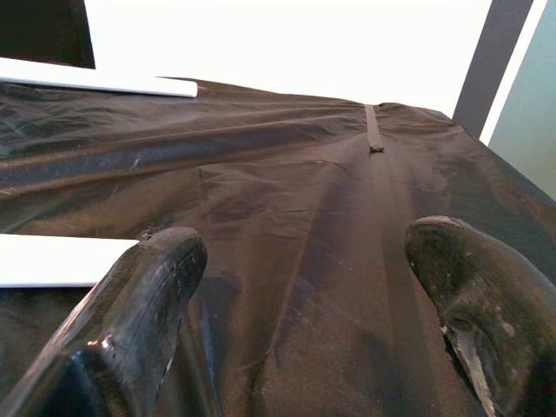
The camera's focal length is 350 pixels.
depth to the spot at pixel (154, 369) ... 6.8 cm
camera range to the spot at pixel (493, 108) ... 77.4 cm
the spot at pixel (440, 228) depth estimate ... 8.6 cm
